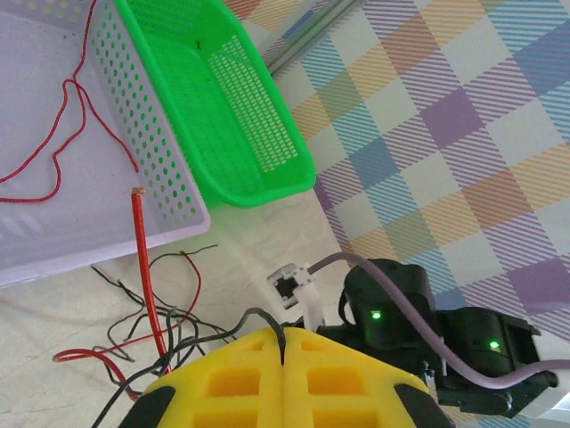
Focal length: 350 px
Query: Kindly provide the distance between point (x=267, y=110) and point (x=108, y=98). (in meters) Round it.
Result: Approximately 0.26 m
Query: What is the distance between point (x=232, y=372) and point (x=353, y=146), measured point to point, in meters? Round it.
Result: Approximately 0.77 m
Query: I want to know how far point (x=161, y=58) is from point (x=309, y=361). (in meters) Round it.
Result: Approximately 0.60 m
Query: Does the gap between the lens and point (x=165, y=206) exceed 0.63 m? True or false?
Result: False
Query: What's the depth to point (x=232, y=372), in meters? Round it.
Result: Approximately 0.07 m
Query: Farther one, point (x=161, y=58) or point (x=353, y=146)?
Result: Point (x=353, y=146)
